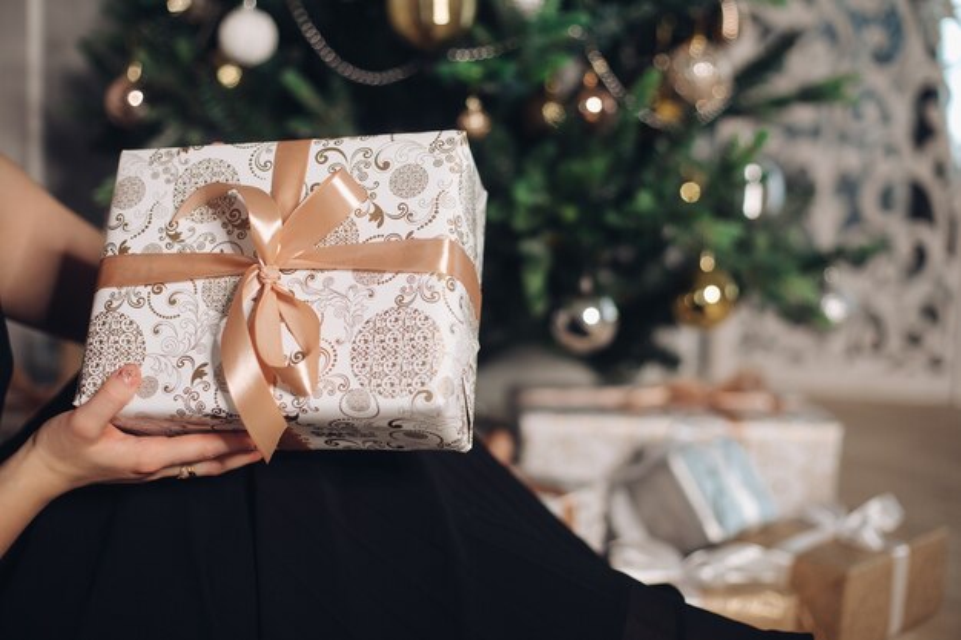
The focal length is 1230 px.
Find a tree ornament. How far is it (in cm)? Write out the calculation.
Location: (700, 77)
Endpoints: (686, 42), (717, 112)
Span in the image = √((717 − 686)² + (112 − 42)²) = 77 px
Actual span ≈ 8.7 cm
Depth = focal length × actual span / span in the image = 1230 × 8.7 / 77 = 139.0 cm
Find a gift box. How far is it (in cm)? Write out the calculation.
Location: (295, 292)
Endpoints: (95, 295), (479, 289)
Span in the image = √((479 − 95)² + (295 − 289)²) = 384 px
Actual span ≈ 24.7 cm
Depth = focal length × actual span / span in the image = 1230 × 24.7 / 384 = 79.1 cm
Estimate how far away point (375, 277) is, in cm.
78.5
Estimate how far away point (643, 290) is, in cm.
151.5
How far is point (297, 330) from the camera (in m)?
0.778
